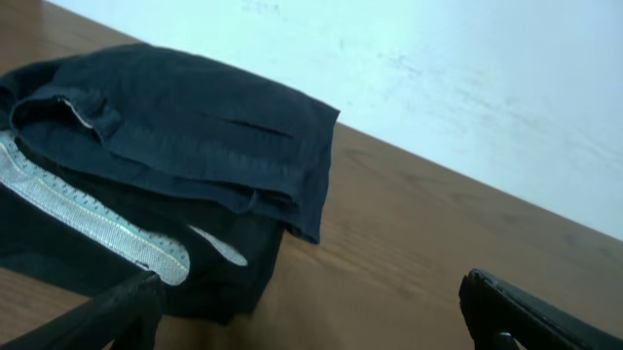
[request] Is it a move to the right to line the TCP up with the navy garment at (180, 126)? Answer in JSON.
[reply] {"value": false}
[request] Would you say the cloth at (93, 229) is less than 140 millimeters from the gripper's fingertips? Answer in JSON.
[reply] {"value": false}
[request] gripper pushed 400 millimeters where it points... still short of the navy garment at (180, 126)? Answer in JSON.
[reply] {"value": false}
